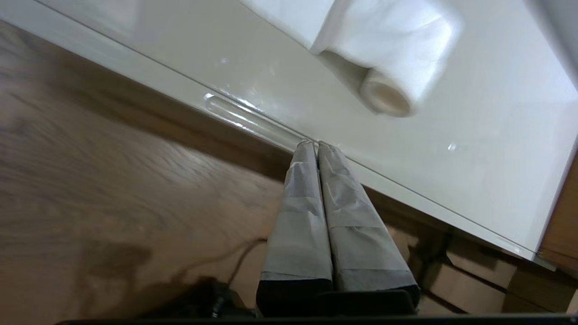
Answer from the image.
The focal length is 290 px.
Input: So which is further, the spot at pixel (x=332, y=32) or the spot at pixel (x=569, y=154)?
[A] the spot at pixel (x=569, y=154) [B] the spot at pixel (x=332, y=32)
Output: [A] the spot at pixel (x=569, y=154)
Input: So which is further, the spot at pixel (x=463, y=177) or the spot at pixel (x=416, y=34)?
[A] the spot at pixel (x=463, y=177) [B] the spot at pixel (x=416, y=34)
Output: [A] the spot at pixel (x=463, y=177)
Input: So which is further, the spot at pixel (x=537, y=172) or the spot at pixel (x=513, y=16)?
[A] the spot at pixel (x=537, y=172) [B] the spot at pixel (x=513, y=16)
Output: [A] the spot at pixel (x=537, y=172)
